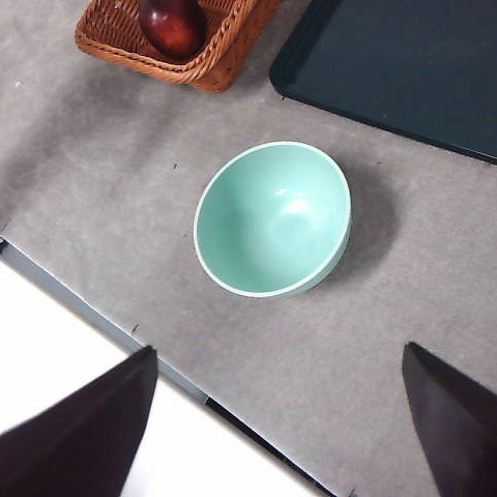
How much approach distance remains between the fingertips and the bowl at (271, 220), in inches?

Around 11 in to go.

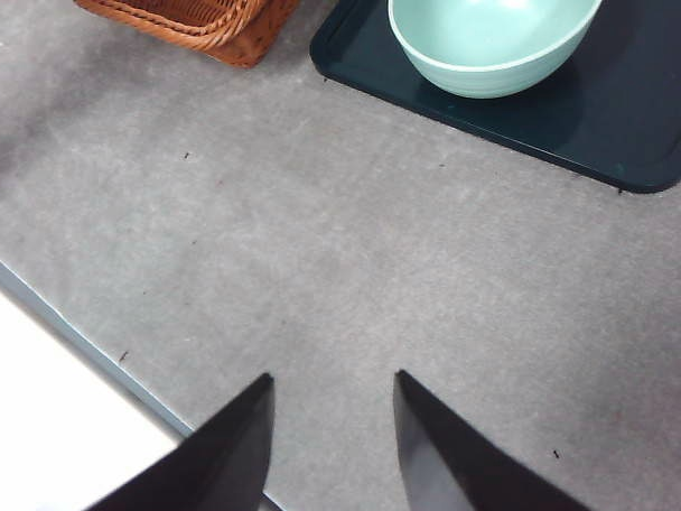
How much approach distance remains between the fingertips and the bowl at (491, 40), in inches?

Around 11 in to go.

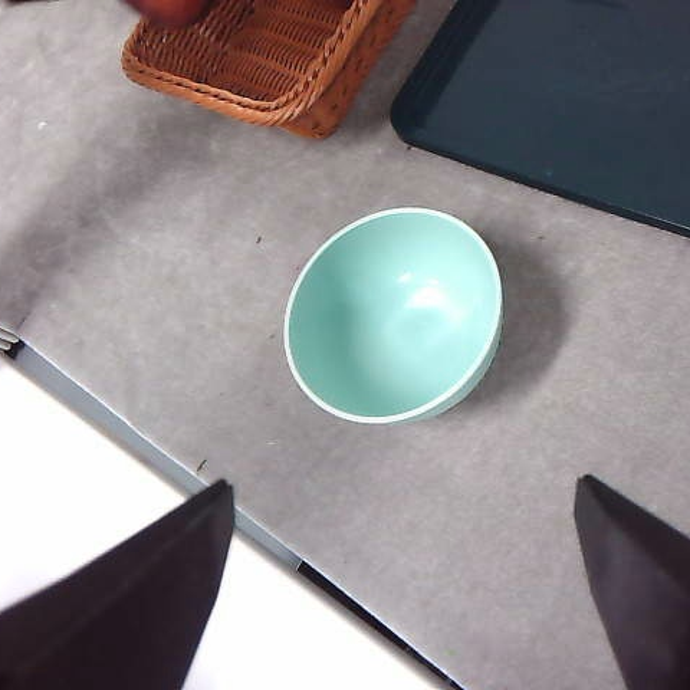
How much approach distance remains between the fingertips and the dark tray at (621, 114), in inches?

Around 12 in to go.

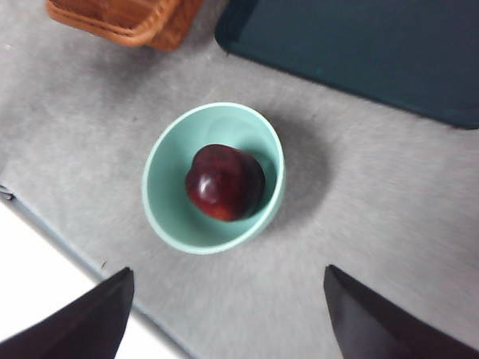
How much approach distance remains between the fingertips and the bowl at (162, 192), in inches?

Around 7 in to go.

